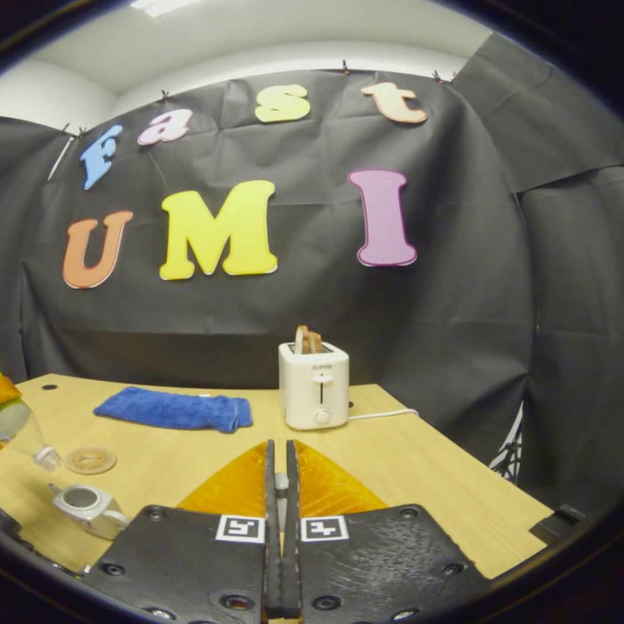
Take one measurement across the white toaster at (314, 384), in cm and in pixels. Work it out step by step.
Real span ≈ 13.0 cm
Opposite edges: (279, 386), (347, 384)
Span in pixels = √((347 − 279)² + (386 − 384)²) = 68 px
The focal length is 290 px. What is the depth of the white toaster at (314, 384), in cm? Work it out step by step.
Distance = focal length × real span ÷ span in pixels = 290 × 13.0 ÷ 68 = 55.4 cm
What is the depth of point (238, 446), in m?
0.47
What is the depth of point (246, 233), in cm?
74.7
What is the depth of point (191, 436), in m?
0.51
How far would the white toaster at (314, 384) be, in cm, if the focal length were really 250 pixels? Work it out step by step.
Distance = focal length × real span ÷ span in pixels = 250 × 13.0 ÷ 68 = 47.8 cm
